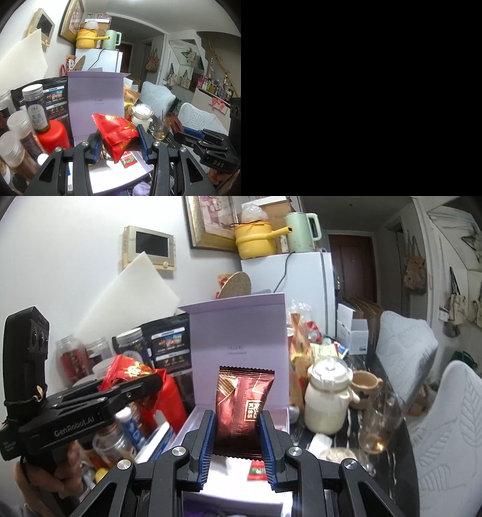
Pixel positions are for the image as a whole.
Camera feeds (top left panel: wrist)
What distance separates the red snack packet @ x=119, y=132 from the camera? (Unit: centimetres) 8.3
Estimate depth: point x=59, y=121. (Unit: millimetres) 234
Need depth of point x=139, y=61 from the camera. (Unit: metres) 3.135
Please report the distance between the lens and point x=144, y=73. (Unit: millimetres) 2956
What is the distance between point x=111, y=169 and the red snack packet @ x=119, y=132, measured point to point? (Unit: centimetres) 27.6
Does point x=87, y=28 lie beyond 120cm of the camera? no
